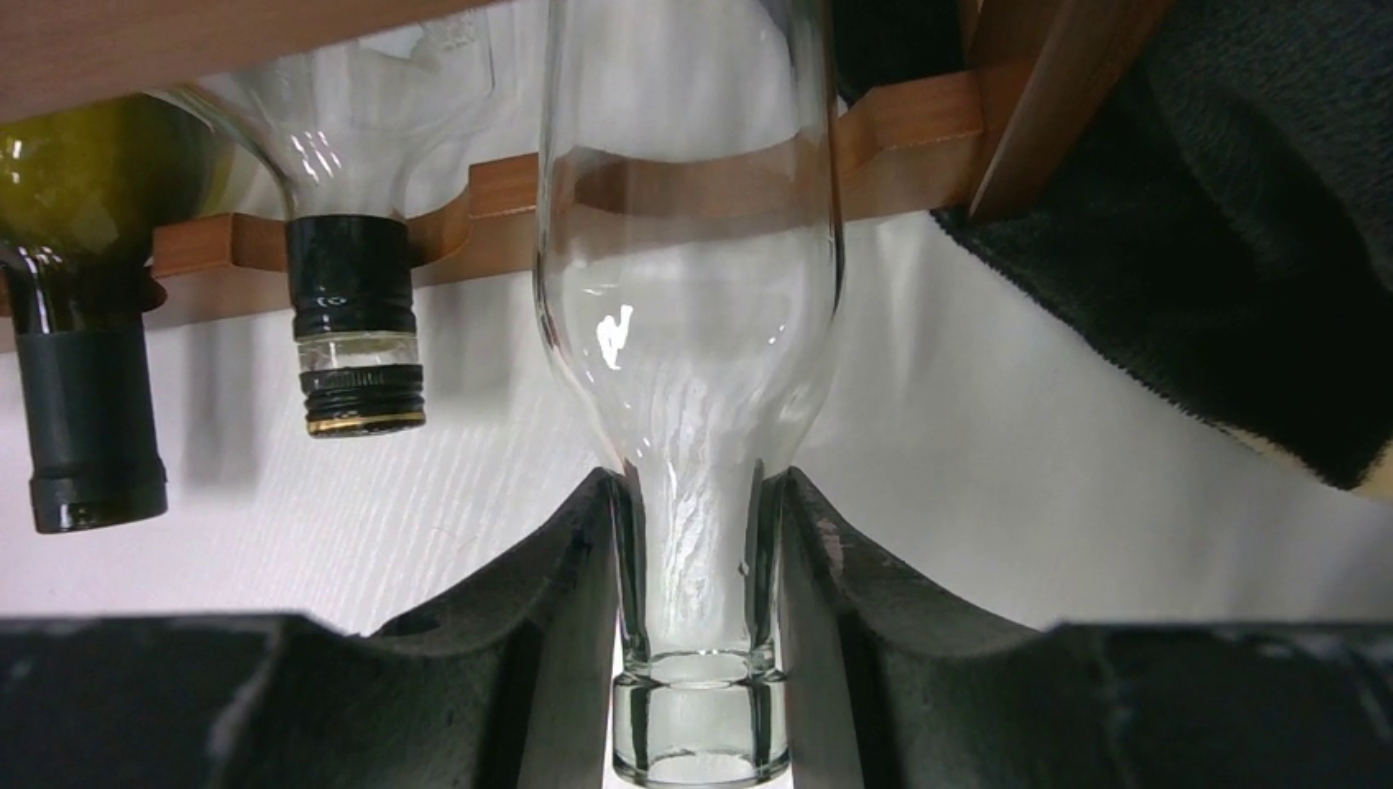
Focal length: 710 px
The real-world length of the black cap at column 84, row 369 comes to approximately 5.4 cm.
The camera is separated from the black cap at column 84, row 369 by 19.4 cm.
